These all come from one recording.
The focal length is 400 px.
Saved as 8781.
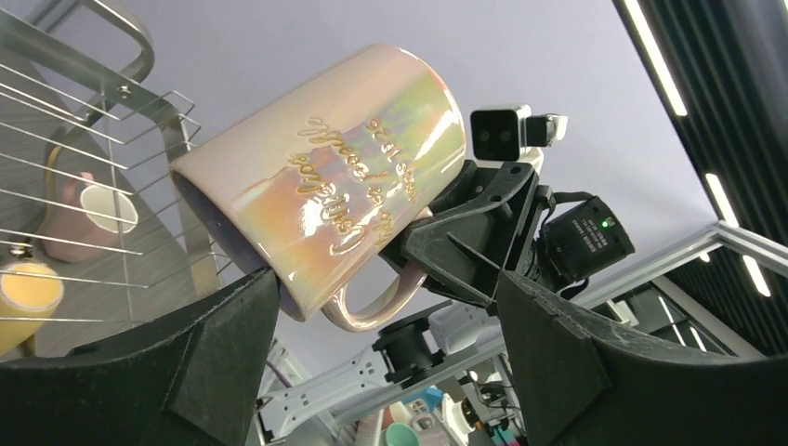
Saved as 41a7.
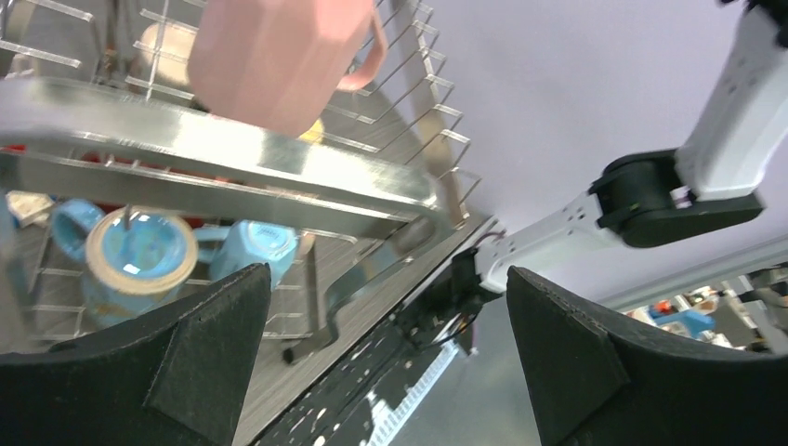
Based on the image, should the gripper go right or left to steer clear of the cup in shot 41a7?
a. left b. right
b.
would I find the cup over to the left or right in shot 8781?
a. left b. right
a.
